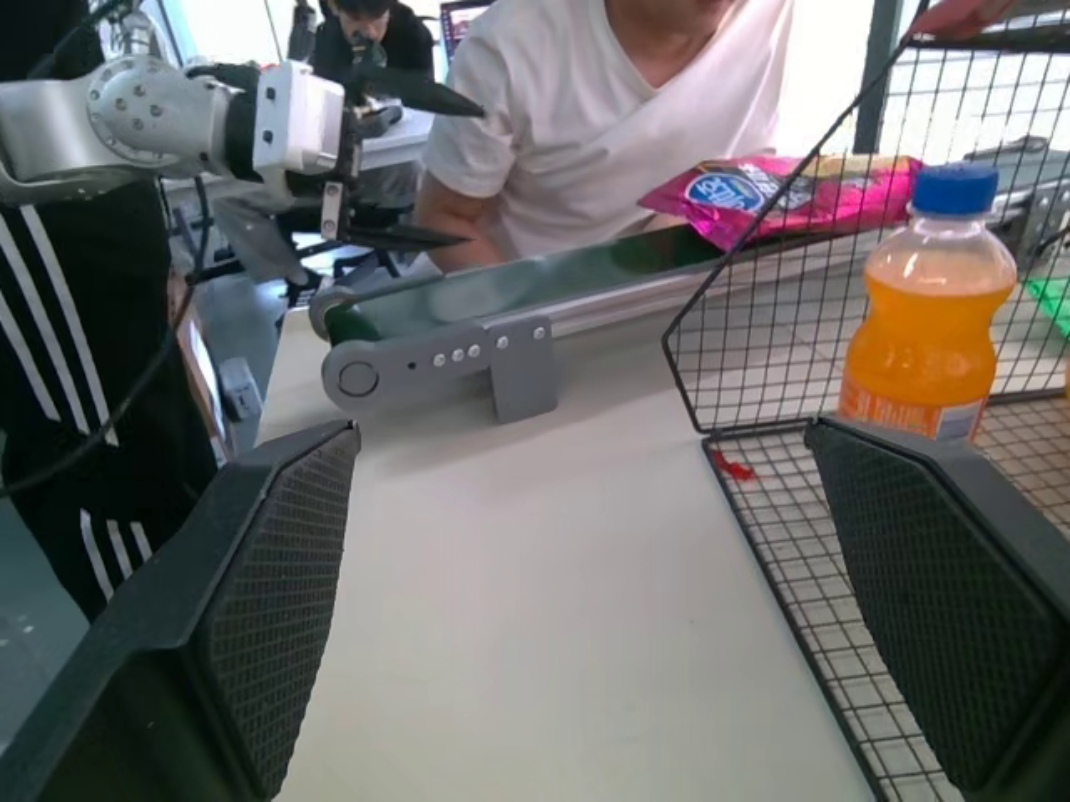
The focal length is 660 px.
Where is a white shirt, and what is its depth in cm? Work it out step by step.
Location: (627, 94)
Edges: (432, 129), (773, 129)
Span in pixels = 773 - 432 = 341 px
True span ~ 44.3 cm
Depth = focal length * true span / span in pixels = 660 * 44.3 / 341 = 85.7 cm
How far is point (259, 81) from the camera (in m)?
0.332
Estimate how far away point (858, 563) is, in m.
0.086
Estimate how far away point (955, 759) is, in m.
0.068
